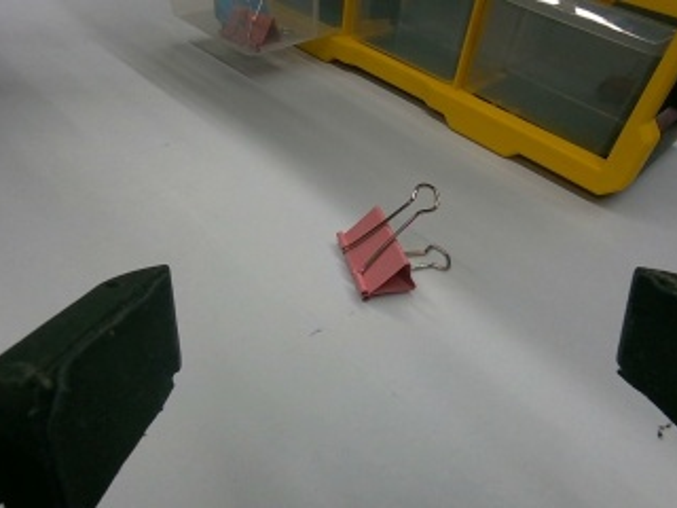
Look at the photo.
| the surface at 193,341 → the surface at 185,373 length | 0.6 in. |
| the surface at 593,153 depth | 11.2 in. |
| foreground pick, the surface at 398,261 vs the surface at 633,208 | The surface at 398,261. |
| the surface at 216,284 distance from viewpoint | 8.3 in. |
| range the surface at 398,261 to the surface at 216,284 | 3.3 in. |
| the surface at 193,341 depth value | 7.4 in. |
| distance between the surface at 644,403 and the surface at 633,208 | 6.0 in. |
